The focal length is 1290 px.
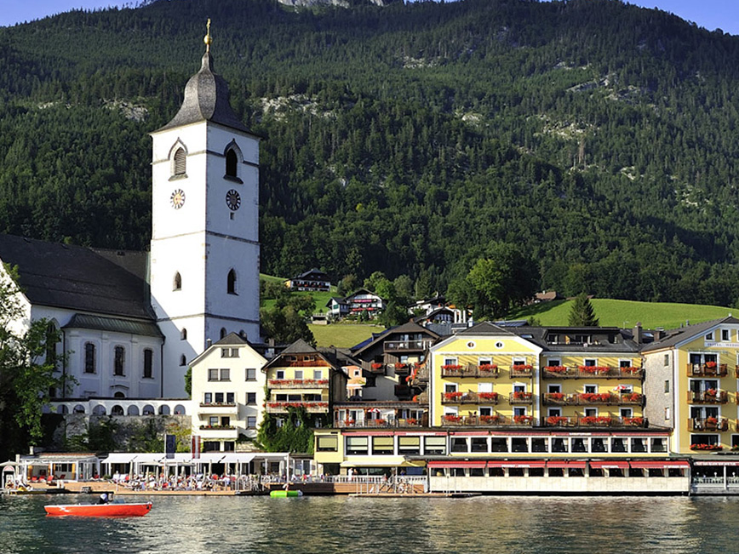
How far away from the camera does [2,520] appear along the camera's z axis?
6634cm

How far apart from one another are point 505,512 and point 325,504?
12.1 metres

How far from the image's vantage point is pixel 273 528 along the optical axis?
202ft

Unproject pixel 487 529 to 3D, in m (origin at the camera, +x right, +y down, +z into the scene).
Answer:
(5.56, 11.92, 60.85)

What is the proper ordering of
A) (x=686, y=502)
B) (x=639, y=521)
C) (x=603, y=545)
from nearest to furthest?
(x=603, y=545) → (x=639, y=521) → (x=686, y=502)

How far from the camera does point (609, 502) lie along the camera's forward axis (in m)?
78.7

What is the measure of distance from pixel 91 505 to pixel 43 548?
17181mm

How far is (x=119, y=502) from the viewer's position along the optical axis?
2904 inches

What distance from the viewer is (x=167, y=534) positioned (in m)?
59.7

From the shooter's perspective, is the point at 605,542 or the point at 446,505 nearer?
the point at 605,542

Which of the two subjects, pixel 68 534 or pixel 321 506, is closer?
pixel 68 534

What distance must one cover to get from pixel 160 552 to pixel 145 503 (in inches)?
756

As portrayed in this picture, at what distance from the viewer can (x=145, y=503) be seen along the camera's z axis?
72.2m

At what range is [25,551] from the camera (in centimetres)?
5414

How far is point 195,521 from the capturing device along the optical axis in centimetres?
6554

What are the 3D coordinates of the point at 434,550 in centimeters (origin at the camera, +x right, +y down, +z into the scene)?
(271, 1136, 5365)

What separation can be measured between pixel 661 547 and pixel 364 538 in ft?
42.3

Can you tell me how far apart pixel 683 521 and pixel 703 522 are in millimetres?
1022

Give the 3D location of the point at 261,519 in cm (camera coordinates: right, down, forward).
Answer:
(-550, 1240, 6603)

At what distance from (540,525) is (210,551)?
17.6 m

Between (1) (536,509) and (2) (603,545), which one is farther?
(1) (536,509)

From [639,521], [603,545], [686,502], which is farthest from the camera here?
[686,502]

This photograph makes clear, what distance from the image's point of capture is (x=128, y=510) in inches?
2805
